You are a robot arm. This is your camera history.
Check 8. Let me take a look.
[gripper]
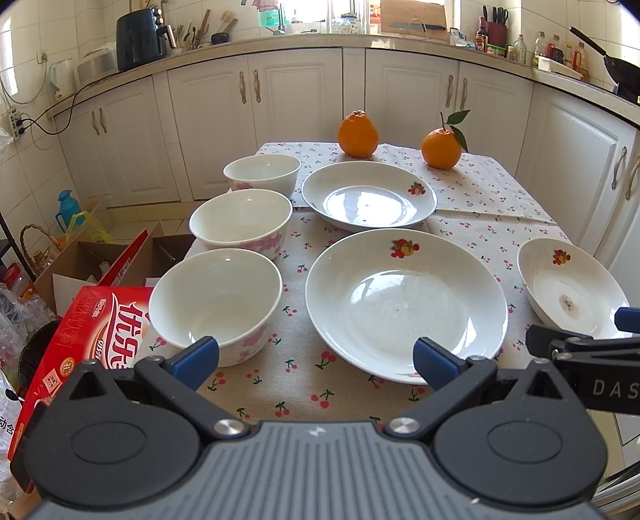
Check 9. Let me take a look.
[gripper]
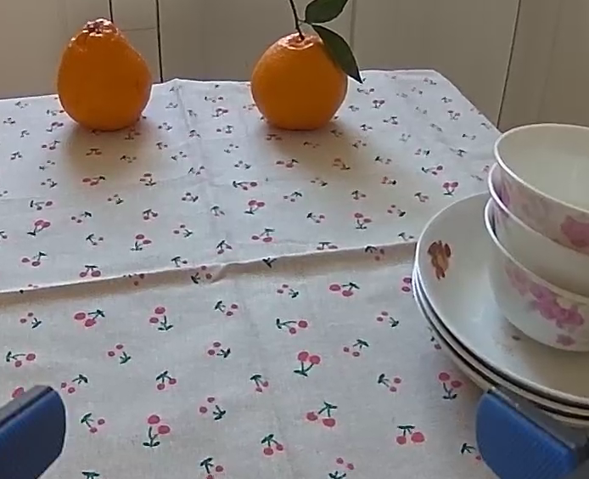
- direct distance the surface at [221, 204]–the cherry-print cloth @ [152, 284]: 97 mm
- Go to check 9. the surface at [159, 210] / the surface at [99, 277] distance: 82 mm
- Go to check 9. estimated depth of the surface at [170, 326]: 350 mm
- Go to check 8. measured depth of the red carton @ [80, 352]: 386 mm
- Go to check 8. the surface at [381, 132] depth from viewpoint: 1136 mm
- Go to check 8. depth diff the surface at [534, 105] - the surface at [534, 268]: 593 mm
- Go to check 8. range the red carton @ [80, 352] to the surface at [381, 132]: 1246 mm
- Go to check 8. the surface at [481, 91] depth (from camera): 936 mm
